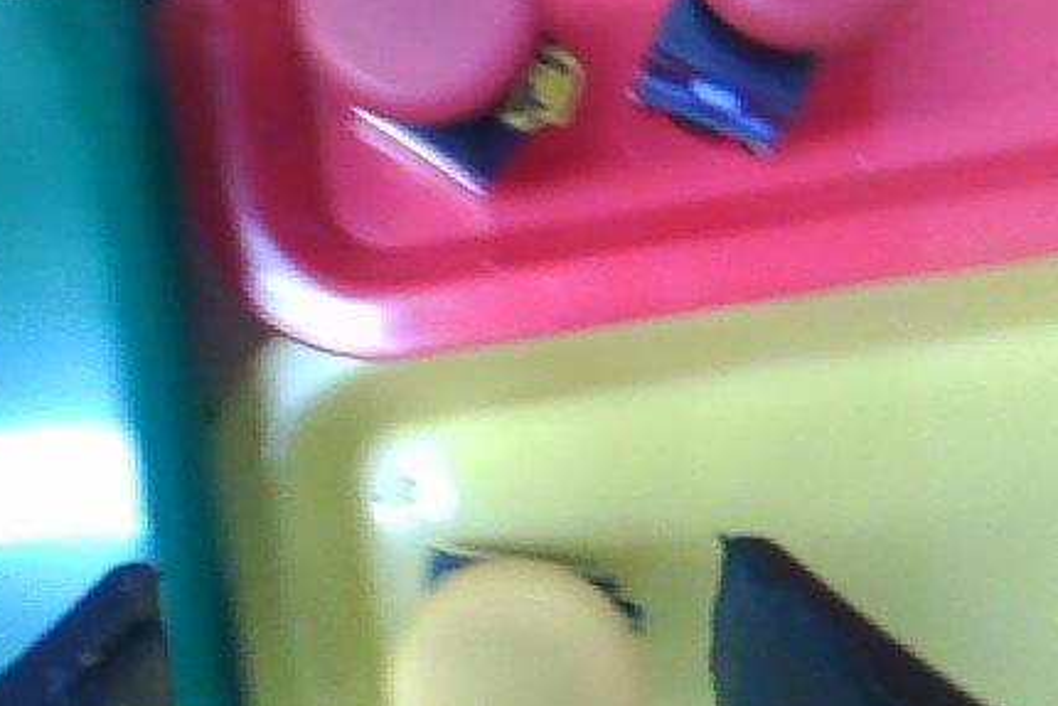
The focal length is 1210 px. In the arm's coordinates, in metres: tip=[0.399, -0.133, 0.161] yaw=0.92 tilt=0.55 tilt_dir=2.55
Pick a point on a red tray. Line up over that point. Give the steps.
Red tray: pixel (1034, 114)
Where the gripper would land: (471, 608)
Gap right in the image: about 0.117 m
Gap up in the image: about 0.095 m
Image right, in the arm's axes = (cos(yaw), sin(yaw)) = (cos(0.92), sin(0.92)) = (0.606, 0.796)
Image up, in the arm's axes = (-sin(yaw), cos(yaw)) = (-0.796, 0.606)
Move = gap right * image right + gap up * image up = 0.117 * (0.606, 0.796) + 0.095 * (-0.796, 0.606) = (-0.005, 0.151) m
New position = tip + move = (0.399, -0.133) + (-0.005, 0.151) = (0.394, 0.018) m
Distance to move = sqrt((-0.005)^2 + 0.151^2) = 0.151 m
Lined up before moving (within 0.02 m)? 0.151 >= 0.02, so no
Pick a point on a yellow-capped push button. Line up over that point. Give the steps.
Yellow-capped push button: pixel (515, 667)
Where the gripper would land: (471, 608)
Gap right in the image: about 0.005 m
Gap up in the image: about -0.009 m
Image right, in the arm's axes = (cos(yaw), sin(yaw)) = (cos(0.92), sin(0.92)) = (0.606, 0.796)
Image up, in the arm's axes = (-sin(yaw), cos(yaw)) = (-0.796, 0.606)
Move = gap right * image right + gap up * image up = 0.005 * (0.606, 0.796) + (-0.009) * (-0.796, 0.606) = (0.010, -0.001) m
New position = tip + move = (0.399, -0.133) + (0.010, -0.001) = (0.409, -0.134) m
Distance to move = sqrt(0.010^2 + (-0.001)^2) = 0.010 m
Lined up before moving (within 0.02 m)? 0.010 < 0.02, so yes
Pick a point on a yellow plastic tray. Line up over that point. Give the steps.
Yellow plastic tray: pixel (985, 451)
Where the gripper would land: (471, 608)
Gap right in the image: about 0.104 m
Gap up in the image: about 0.027 m
Image right, in the arm's axes = (cos(yaw), sin(yaw)) = (cos(0.92), sin(0.92)) = (0.606, 0.796)
Image up, in the arm's axes = (-sin(yaw), cos(yaw)) = (-0.796, 0.606)
Move = gap right * image right + gap up * image up = 0.104 * (0.606, 0.796) + 0.027 * (-0.796, 0.606) = (0.042, 0.099) m
New position = tip + move = (0.399, -0.133) + (0.042, 0.099) = (0.441, -0.034) m
Distance to move = sqrt(0.042^2 + 0.099^2) = 0.108 m
Lined up before moving (within 0.02 m)? 0.108 >= 0.02, so no
